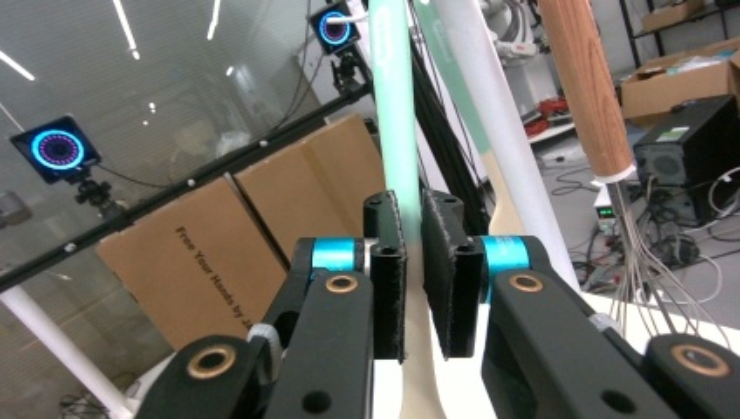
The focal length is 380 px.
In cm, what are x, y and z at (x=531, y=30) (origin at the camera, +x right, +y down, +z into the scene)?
(115.8, -128.3, 271.5)

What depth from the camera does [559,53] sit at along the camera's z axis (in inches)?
6.27

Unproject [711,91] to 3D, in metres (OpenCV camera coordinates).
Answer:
(1.737, -0.597, 1.921)

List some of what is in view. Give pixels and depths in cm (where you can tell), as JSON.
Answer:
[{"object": "mint-green handle", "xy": [393, 105]}, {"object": "wooden handle", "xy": [583, 89], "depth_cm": 15.9}]

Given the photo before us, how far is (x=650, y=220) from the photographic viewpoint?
1.511 metres

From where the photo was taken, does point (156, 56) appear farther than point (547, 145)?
No

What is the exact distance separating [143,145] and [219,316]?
1332 millimetres

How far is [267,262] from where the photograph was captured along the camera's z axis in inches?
77.88

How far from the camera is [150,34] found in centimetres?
242.4

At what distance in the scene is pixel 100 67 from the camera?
2322 mm

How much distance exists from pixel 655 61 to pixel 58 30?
3.671 meters

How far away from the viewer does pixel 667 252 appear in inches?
53.32

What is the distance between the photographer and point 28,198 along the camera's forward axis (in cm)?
219.2

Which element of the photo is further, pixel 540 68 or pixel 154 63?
pixel 540 68

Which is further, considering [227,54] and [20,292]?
[227,54]

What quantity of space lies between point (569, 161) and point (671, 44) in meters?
1.124

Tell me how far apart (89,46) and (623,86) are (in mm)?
3265

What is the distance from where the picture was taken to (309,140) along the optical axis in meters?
2.045
